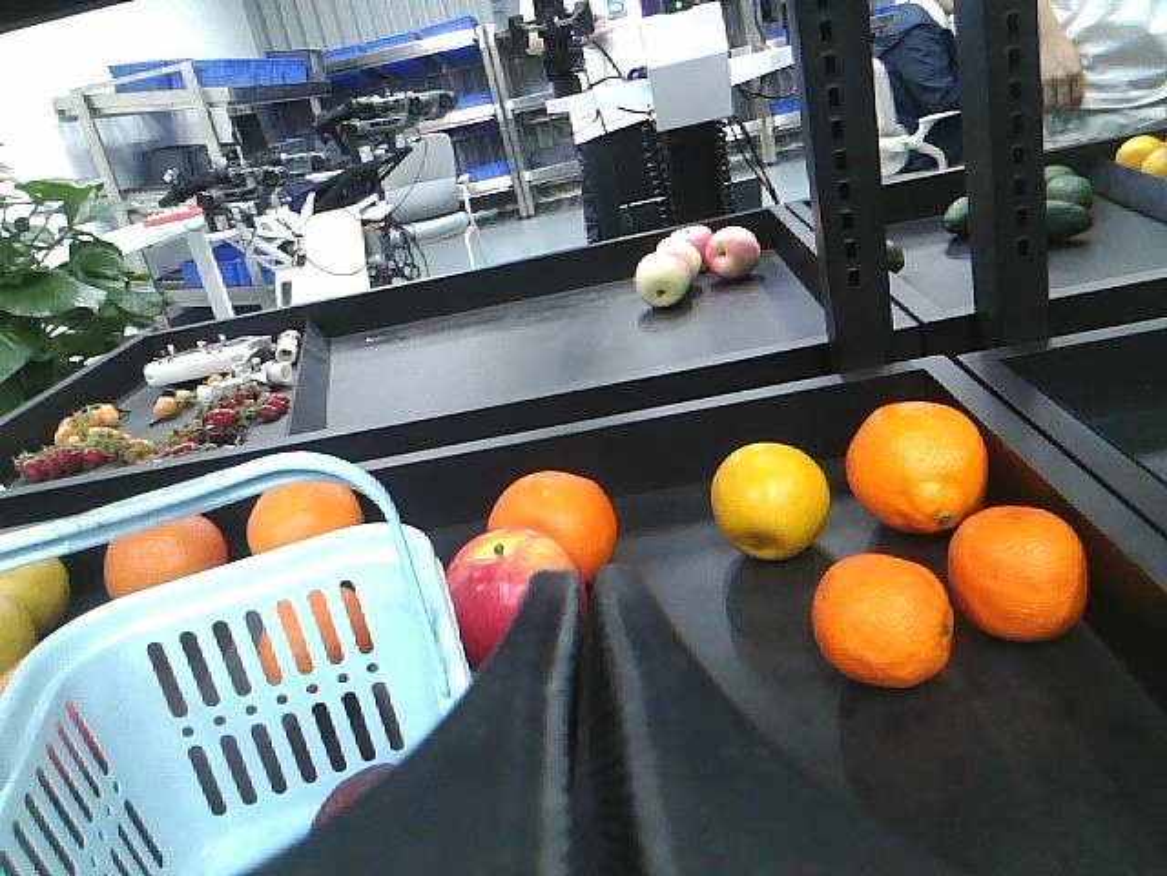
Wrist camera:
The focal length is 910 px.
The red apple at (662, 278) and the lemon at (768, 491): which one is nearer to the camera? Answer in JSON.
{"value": "lemon"}
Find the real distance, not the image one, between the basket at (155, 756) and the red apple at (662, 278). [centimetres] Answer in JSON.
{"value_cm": 97.5}
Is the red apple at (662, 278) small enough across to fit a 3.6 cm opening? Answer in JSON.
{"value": false}
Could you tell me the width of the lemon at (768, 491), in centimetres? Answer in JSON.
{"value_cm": 8.1}
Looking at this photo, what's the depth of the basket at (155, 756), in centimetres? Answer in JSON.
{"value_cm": 46.9}
